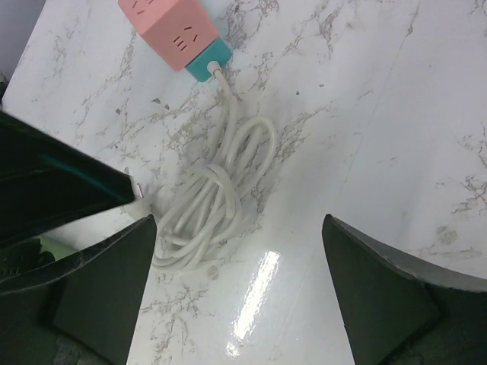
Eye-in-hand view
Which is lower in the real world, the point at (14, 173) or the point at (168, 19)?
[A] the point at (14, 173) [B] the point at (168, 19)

[B] the point at (168, 19)

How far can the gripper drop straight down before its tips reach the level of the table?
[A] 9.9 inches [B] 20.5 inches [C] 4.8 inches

[C] 4.8 inches

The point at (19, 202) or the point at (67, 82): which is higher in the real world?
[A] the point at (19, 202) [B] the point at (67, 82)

[A] the point at (19, 202)

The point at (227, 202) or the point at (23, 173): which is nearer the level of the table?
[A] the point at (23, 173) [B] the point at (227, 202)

[B] the point at (227, 202)

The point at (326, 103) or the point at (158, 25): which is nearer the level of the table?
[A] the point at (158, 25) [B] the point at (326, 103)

[B] the point at (326, 103)

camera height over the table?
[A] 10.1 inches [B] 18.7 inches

[A] 10.1 inches

